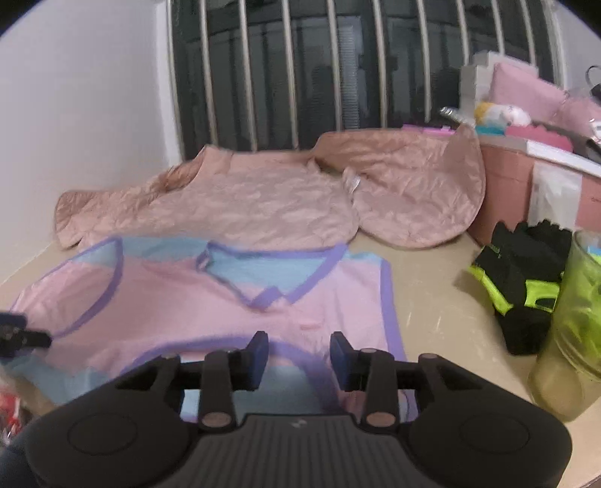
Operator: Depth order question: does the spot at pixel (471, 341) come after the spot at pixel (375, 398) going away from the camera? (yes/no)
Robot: Yes
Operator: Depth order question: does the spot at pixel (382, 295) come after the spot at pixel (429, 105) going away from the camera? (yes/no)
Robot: No
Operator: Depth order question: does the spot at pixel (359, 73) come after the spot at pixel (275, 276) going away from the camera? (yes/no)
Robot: Yes
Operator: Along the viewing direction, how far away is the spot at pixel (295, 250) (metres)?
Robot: Around 0.326m.
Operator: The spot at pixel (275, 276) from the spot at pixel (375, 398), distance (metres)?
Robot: My estimate is 0.229m.
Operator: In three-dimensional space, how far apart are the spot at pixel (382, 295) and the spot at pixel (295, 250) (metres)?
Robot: Around 0.125m, point to point.
